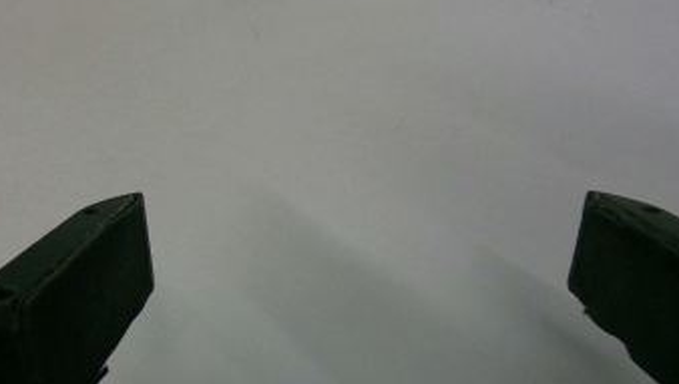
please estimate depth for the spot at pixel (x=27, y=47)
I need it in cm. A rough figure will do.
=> 20
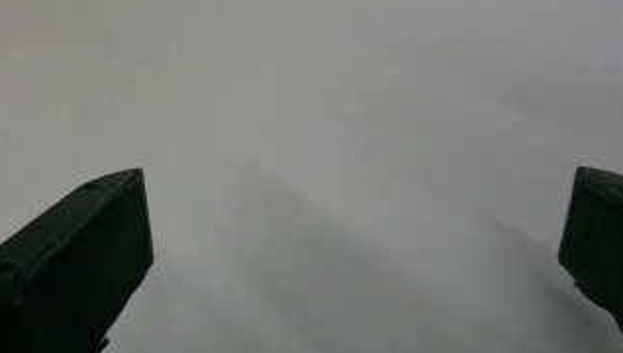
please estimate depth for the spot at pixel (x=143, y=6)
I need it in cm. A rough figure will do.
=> 19
